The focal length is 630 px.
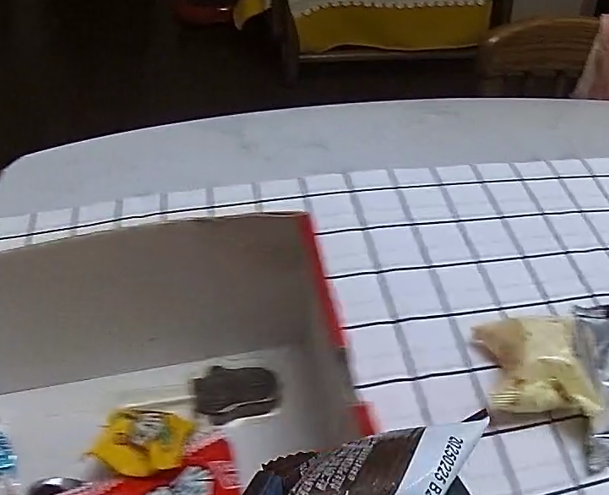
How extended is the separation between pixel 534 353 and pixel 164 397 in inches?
8.82

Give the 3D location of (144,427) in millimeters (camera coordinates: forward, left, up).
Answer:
(325, 88, -94)

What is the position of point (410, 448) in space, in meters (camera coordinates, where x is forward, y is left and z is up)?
(0.130, -0.023, -0.043)

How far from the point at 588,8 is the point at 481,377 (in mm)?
2265

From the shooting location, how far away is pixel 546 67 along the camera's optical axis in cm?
81.1

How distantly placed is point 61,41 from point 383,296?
2577 mm

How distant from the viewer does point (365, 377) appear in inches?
15.33

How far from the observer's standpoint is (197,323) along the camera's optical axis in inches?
14.74

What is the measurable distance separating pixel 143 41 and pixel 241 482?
96.45 inches

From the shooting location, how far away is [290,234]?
34.2 cm

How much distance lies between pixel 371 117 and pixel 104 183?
0.26 metres

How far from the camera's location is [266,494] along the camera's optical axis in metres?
0.12

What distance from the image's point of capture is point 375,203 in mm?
516

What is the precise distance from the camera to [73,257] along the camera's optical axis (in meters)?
0.33

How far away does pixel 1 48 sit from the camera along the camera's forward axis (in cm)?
258.5

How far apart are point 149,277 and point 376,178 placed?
0.843 feet

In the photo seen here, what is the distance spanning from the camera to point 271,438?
353 mm

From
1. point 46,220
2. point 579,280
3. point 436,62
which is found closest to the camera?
point 579,280

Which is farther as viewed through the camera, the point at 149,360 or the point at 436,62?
the point at 436,62

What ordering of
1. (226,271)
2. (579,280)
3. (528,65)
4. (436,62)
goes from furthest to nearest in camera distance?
(436,62)
(528,65)
(579,280)
(226,271)

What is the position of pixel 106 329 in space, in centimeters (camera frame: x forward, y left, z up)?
(36.2, 11.9, -4.6)

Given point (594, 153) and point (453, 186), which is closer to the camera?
point (453, 186)

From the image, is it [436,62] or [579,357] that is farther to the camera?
[436,62]
